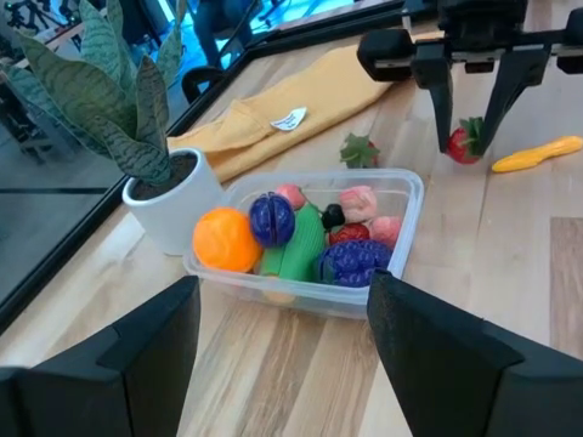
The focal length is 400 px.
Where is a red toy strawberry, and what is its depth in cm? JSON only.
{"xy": [465, 151], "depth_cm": 31.9}
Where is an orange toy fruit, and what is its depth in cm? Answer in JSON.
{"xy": [228, 249], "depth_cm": 29.6}
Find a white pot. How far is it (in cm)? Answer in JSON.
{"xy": [169, 214], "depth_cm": 38.1}
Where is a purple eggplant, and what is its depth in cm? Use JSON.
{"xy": [271, 214], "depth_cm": 27.9}
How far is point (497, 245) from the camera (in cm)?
28.0
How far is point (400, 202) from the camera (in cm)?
30.1
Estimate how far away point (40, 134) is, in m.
3.548
